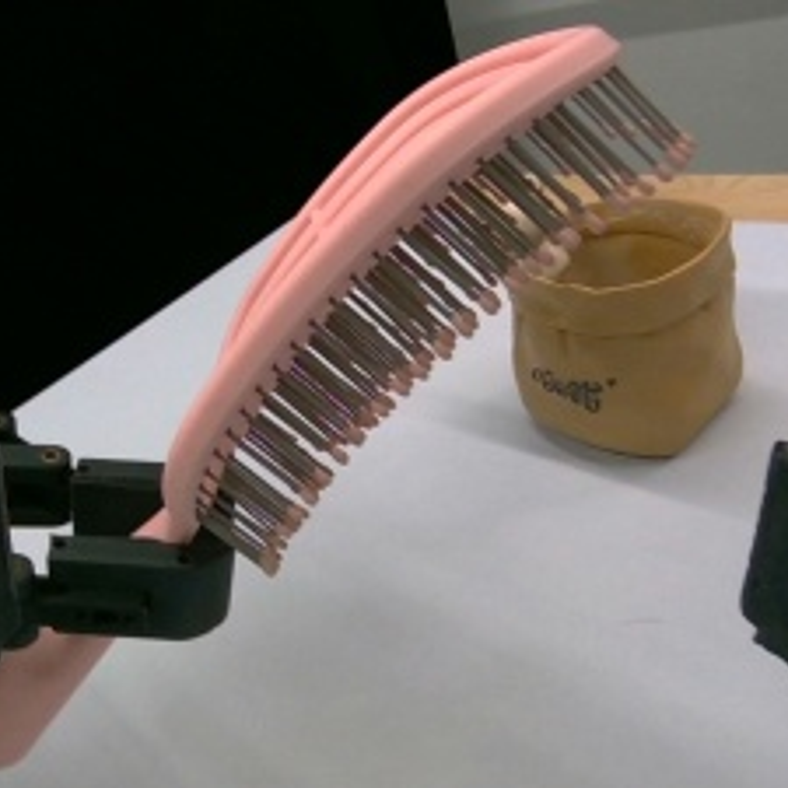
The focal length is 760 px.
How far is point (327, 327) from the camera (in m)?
0.124
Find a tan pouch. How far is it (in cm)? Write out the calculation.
Location: (625, 323)
Edge pixels: (516, 327), (733, 327)
Apparent span = 733 - 516 = 217 px
Real span: about 7.5 cm
Depth = focal length * real span / apparent span = 760 * 7.5 / 217 = 26.3 cm
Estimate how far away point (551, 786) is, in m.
0.208
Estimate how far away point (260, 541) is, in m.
0.151
